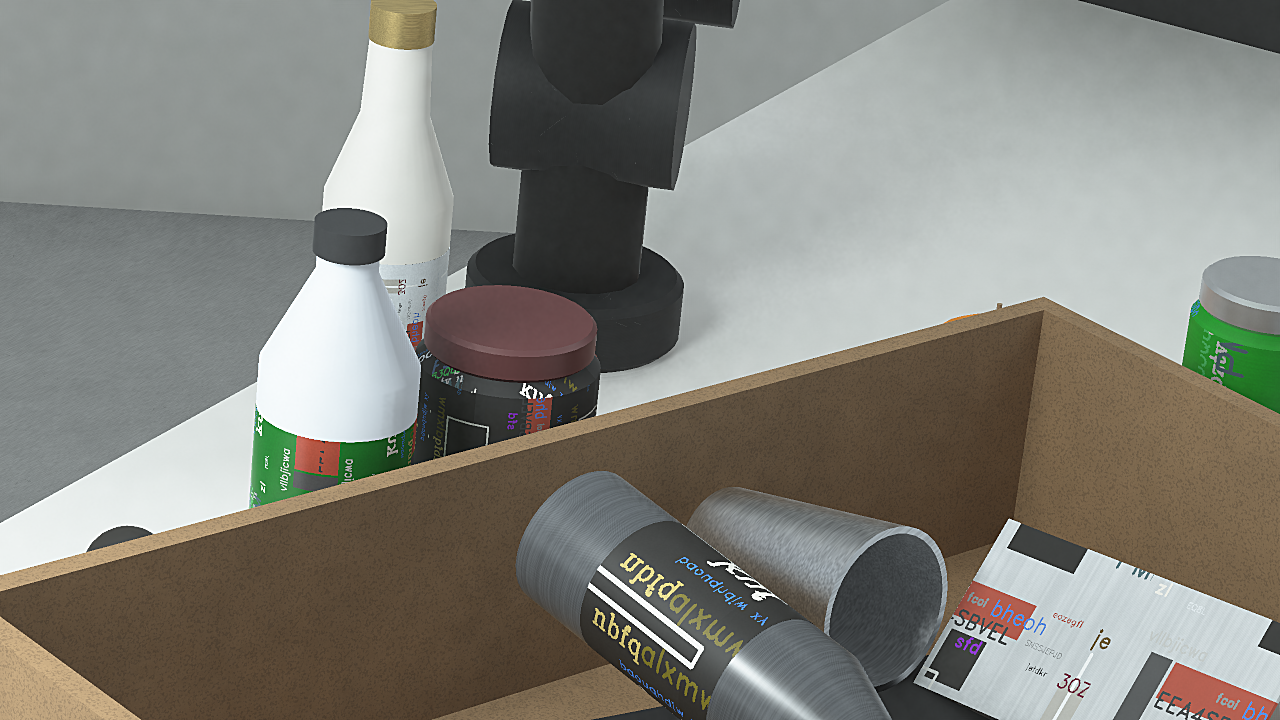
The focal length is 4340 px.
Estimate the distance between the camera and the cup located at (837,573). 1.8 metres
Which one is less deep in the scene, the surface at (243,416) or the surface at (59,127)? The surface at (243,416)
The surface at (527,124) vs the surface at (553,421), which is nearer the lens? The surface at (553,421)
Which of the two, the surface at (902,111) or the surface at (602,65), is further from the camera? The surface at (902,111)
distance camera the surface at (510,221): 4.4 metres
